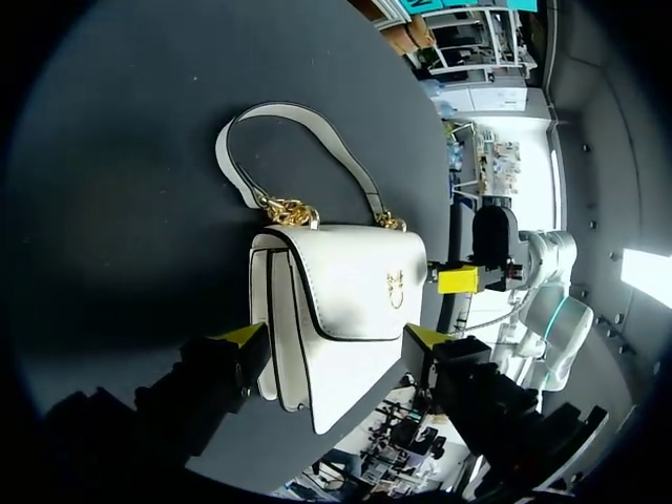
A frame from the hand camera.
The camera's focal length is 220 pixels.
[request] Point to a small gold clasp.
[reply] x=395, y=290
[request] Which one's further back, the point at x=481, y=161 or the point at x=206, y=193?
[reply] I'd go with the point at x=481, y=161.
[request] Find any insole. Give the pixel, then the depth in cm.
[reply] I can't find the insole in this picture.
